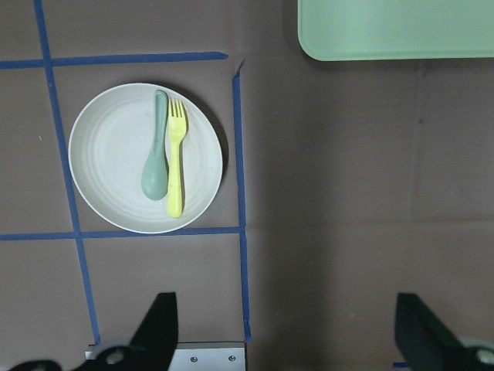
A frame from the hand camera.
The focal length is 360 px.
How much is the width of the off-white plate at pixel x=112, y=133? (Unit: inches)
8.0 inches

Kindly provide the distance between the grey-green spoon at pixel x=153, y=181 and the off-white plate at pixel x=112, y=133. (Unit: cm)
8.4 centimetres

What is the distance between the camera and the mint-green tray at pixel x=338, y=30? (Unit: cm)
45.0 centimetres

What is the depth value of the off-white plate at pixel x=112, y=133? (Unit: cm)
48.5 centimetres

